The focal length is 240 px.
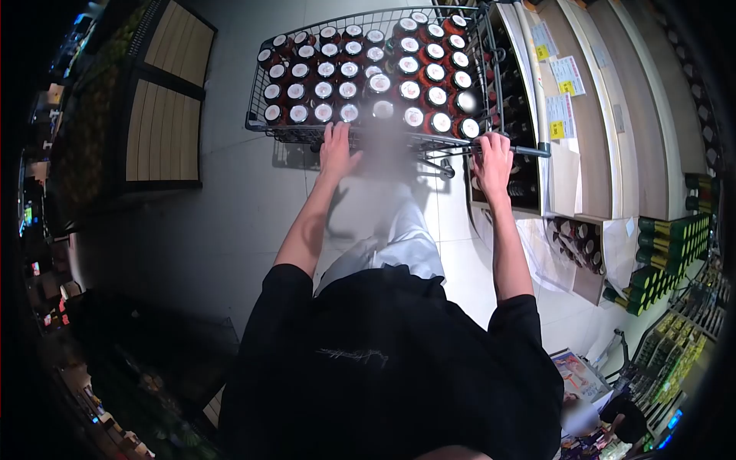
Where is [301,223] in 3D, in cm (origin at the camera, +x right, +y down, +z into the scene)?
(-13.2, -0.1, 40.1)

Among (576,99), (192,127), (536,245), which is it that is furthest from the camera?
(192,127)

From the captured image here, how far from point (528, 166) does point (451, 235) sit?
2.680 ft

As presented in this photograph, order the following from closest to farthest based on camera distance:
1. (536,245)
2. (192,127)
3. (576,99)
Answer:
(576,99) → (536,245) → (192,127)

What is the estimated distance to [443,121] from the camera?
0.533m

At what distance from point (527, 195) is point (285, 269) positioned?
0.795 meters

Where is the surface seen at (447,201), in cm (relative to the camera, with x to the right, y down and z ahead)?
(44.5, -14.1, 143.0)

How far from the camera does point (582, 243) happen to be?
584 mm

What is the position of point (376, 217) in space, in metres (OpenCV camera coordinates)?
(-0.003, -0.037, 1.327)

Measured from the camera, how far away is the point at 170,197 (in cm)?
154.0

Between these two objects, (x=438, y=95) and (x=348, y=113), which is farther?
(x=348, y=113)

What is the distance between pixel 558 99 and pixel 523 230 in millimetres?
515

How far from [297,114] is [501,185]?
1.833ft

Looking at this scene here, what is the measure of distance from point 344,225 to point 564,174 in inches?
50.18

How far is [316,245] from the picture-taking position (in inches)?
15.66

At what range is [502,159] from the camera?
43.8cm

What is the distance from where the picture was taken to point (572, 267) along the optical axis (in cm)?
81.1

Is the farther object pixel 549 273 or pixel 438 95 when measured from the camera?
pixel 549 273

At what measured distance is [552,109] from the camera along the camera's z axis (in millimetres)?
518

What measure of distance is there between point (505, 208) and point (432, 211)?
1015 mm

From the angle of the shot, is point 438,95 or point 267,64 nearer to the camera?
point 438,95

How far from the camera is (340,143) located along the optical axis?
52.6 cm

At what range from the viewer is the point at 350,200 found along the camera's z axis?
144.7cm
